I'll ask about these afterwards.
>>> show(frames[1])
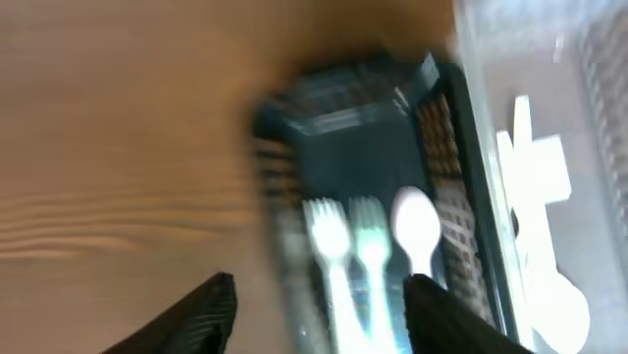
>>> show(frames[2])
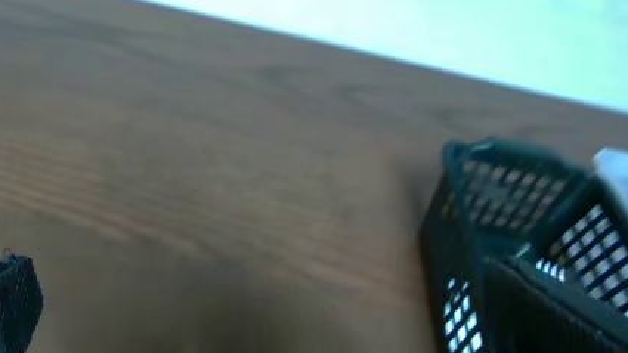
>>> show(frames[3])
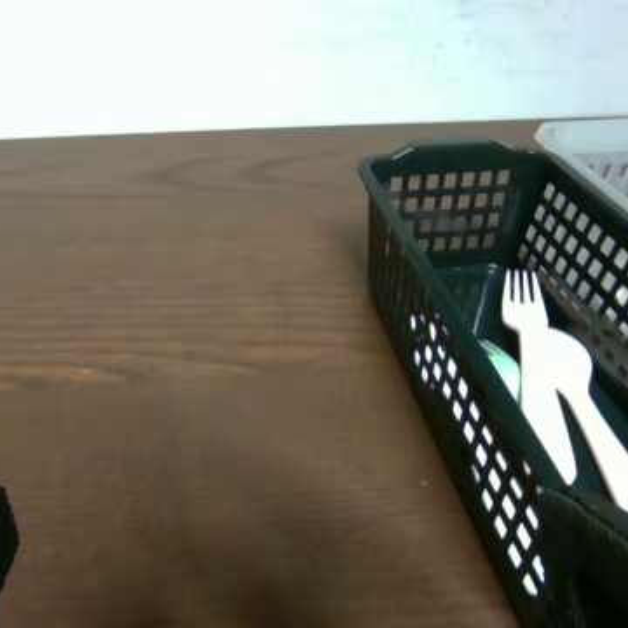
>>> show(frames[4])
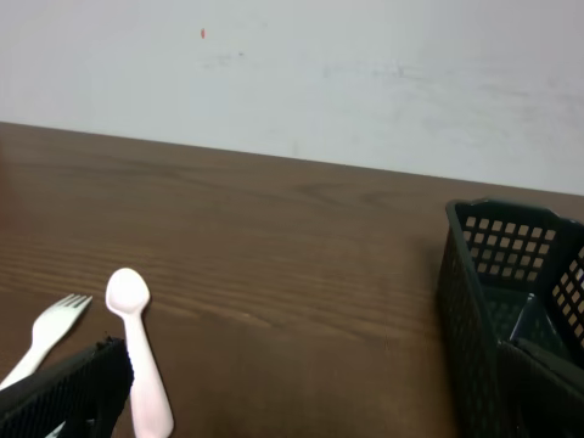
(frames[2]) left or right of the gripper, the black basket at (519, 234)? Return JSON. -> {"value": "right"}
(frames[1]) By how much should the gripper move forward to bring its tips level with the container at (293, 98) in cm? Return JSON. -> {"value_cm": 19.9}
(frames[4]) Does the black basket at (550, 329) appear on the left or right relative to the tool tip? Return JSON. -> {"value": "right"}
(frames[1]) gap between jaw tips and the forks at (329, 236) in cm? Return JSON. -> {"value_cm": 17.4}
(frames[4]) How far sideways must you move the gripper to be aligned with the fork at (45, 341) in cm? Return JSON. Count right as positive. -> {"right_cm": -19.0}
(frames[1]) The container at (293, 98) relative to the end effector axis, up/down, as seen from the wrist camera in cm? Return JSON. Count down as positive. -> {"down_cm": -1.4}
